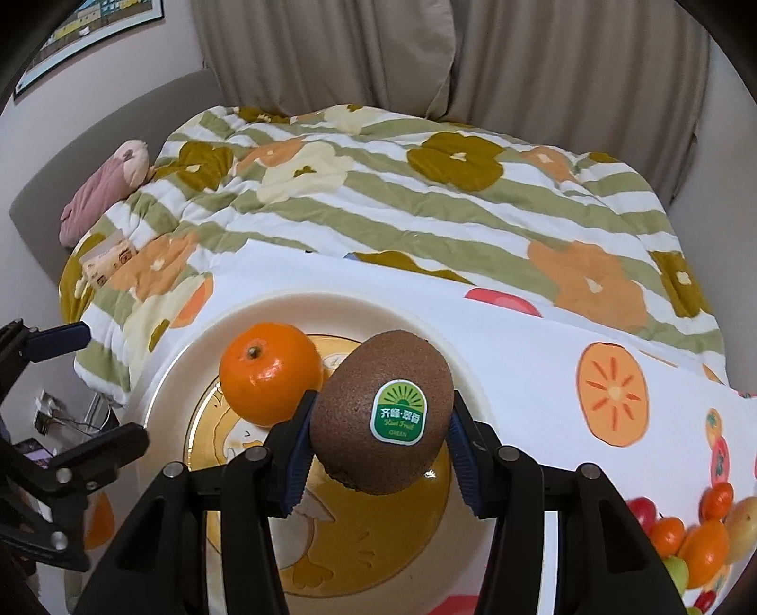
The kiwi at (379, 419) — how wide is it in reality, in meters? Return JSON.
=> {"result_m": 0.047}
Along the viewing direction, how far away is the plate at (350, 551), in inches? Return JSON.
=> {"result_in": 4.5}
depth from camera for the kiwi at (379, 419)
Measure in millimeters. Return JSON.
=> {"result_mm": 86}
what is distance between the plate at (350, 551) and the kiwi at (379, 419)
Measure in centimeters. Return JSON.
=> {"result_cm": 9.3}
